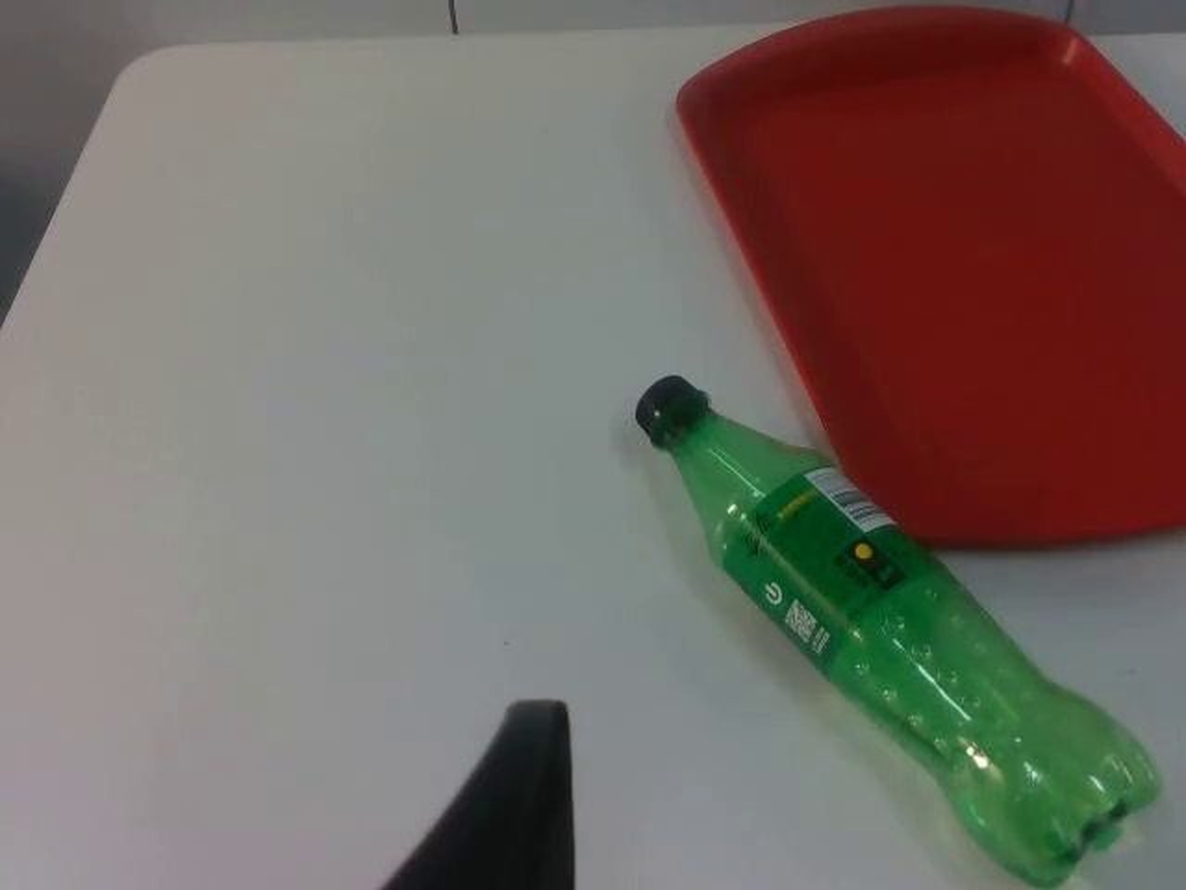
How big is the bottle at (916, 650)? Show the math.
Real size ≈ 23.7 cm
Endpoints: (652, 385), (1109, 843)
Size in the image = √((1109 − 652)² + (843 − 385)²) = 647 px
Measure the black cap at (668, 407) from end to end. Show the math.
Real size ≈ 2.7 cm
Endpoints: (643, 429), (692, 387)
Size in the image = √((692 − 643)² + (429 − 387)²) = 65 px
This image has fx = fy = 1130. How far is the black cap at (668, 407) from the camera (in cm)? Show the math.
Distance = focal length × real size / size in the image = 1130 × 2.7 / 65 = 46.9 cm
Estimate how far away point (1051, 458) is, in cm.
49.6
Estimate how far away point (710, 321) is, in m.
0.558
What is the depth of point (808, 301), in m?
0.560
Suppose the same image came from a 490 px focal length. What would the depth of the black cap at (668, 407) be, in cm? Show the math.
Distance = focal length × real size / size in the image = 490 × 2.7 / 65 = 20.4 cm
